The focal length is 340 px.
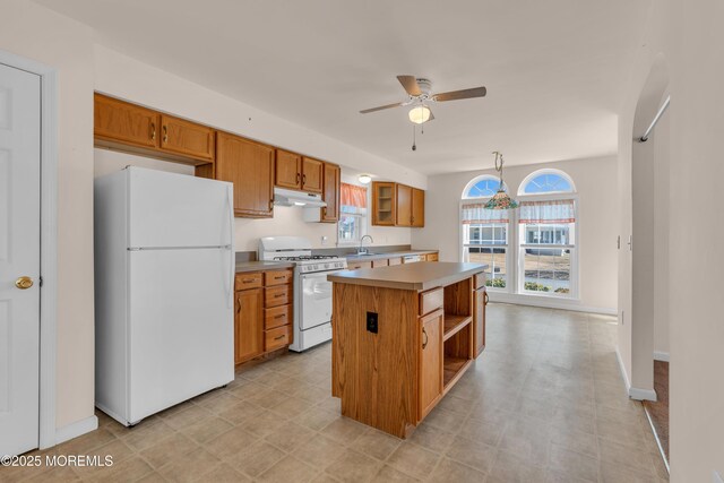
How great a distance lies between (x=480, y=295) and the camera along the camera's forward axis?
3188mm

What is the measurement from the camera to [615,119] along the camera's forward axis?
376 centimetres

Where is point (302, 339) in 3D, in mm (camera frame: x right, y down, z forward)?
(-628, 1040, 3598)

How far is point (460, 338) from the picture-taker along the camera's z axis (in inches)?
119

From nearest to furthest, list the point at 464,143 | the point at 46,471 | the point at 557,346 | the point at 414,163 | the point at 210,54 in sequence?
the point at 46,471 < the point at 210,54 < the point at 557,346 < the point at 464,143 < the point at 414,163

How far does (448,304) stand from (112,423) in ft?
8.79

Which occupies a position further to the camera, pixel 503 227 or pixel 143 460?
pixel 503 227

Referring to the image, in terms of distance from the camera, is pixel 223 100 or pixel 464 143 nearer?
pixel 223 100

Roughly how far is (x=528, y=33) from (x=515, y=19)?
0.64 feet

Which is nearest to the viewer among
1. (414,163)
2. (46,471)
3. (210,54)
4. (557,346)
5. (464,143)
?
(46,471)

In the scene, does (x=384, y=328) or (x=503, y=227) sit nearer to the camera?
(x=384, y=328)

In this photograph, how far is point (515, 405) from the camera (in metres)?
2.49

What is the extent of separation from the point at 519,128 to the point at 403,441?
366cm

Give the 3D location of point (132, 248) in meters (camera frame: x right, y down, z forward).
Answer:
(-1.48, 0.04, 2.19)

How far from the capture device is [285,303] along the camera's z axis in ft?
11.6

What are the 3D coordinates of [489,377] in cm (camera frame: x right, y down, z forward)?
(112, 119, 299)

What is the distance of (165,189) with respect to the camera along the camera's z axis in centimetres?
236

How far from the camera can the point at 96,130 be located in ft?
7.89

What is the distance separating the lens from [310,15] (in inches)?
81.4

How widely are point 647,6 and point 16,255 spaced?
3.84 meters

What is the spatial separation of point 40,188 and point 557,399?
373cm

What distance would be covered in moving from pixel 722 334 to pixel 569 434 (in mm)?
1545

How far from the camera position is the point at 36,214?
199 cm
